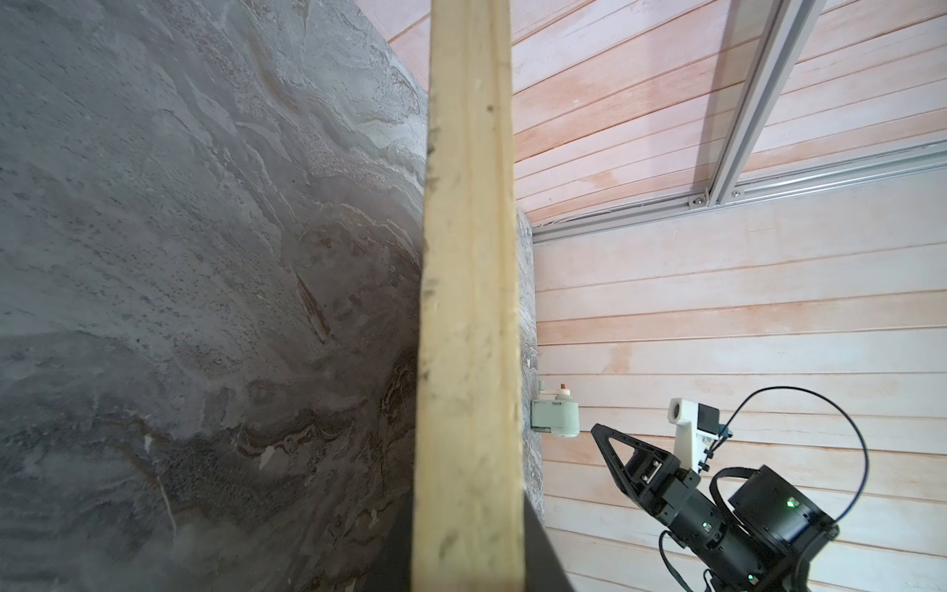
<question>Aligning with the wooden strip at (468, 128). Lateral correction? Vertical correction? Roughly is fine. Use a full sentence.</question>
<answer>You point straight at the wooden strip at (468, 128) after moving 2 mm to the right and 87 mm up.</answer>
<question>How far forward of the tool tip is the wooden strip at (468, 128), along the tool axis? Roughly is fine. Use a full sentence.</question>
<answer>The axial distance from the jaws to the wooden strip at (468, 128) is 20 mm.</answer>
